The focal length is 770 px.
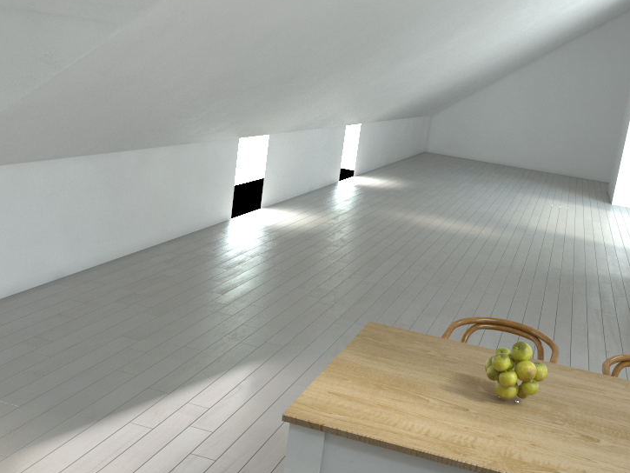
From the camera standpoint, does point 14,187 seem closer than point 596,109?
Yes

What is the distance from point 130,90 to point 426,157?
13.6m

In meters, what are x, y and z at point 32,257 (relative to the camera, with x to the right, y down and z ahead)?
(-1.97, 0.15, 5.52)

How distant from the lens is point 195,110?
20.3 feet

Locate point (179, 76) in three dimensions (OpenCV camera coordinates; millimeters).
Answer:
(-866, -1028, 5011)

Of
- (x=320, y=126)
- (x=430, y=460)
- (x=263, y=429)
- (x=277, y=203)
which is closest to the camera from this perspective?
(x=430, y=460)

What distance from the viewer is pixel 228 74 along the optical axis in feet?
18.3

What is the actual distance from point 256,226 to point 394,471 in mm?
6267

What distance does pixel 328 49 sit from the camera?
6.34 metres

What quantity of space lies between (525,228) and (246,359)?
263 inches

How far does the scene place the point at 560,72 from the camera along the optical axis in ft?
58.6

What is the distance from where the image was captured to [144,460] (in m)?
3.49

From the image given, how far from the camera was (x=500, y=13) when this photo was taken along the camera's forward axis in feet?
29.0

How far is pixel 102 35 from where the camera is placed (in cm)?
382

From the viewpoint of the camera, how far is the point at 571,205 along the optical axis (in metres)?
13.3

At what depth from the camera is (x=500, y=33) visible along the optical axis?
10.5 metres

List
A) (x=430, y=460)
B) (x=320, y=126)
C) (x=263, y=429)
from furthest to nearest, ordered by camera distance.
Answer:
(x=320, y=126) → (x=263, y=429) → (x=430, y=460)

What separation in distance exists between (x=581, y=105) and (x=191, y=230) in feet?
42.4

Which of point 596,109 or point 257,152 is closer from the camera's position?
point 596,109

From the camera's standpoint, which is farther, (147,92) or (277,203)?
(277,203)

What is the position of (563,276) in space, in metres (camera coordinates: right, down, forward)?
(2.63, 0.42, 8.00)

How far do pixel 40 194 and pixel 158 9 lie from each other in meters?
2.22

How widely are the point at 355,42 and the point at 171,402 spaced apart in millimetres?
3713
